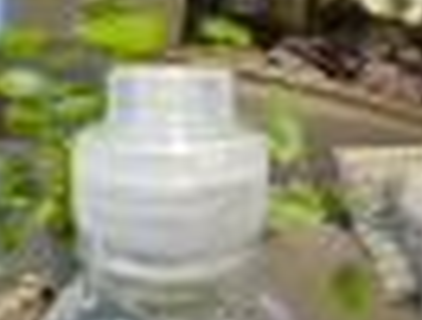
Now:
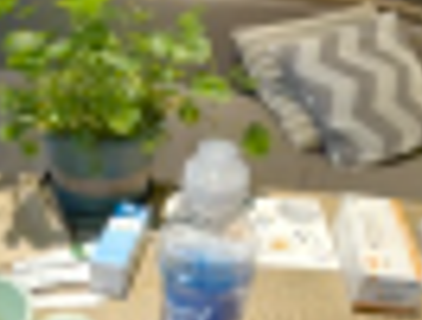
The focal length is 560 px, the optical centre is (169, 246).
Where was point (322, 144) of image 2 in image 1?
[418, 295]
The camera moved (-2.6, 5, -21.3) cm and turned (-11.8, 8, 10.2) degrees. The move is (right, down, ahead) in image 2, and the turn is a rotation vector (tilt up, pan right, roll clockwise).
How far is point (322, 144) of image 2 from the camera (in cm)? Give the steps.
Match in image 1: (418, 295)
Lens distortion: too large to triangulate
Depth ≈ 134.6 cm
